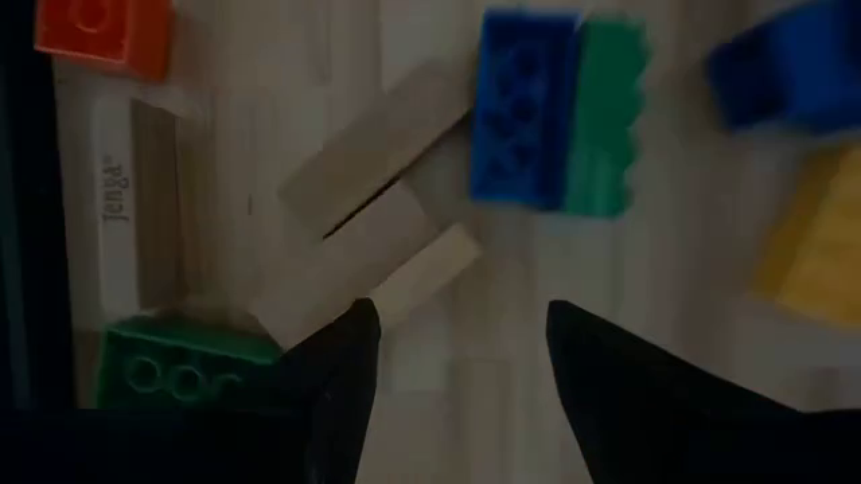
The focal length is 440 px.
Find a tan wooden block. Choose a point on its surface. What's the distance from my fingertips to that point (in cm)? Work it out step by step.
Where the fingertips would meet: pixel (473, 322), depth ≈ 11.0 cm
Tan wooden block: pixel (381, 143), depth ≈ 15.7 cm
Ahead = object depth - fingertip depth = 15.7 - 11.0 = 4.7 cm
Right of the fingertips ≈ -2.9 cm
Down from the fingertips ≈ -5.6 cm
Total distance = √(ahead² + right² + down²) = √(4.7² + (-2.9)² + (-5.6)²) = 7.9 cm
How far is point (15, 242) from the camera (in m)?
0.160
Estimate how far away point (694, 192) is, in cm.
17.1
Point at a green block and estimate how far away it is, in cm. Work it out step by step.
Location: (614, 61)
Edges: (575, 114), (634, 120)
Size in pixels = √((634 - 575)² + (120 - 114)²) = 59 px
Physical size ≈ 1.9 cm
Distance = focal length × physical size / size in pixels = 440 × 1.9 / 59 = 14.2 cm
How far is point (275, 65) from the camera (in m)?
0.170
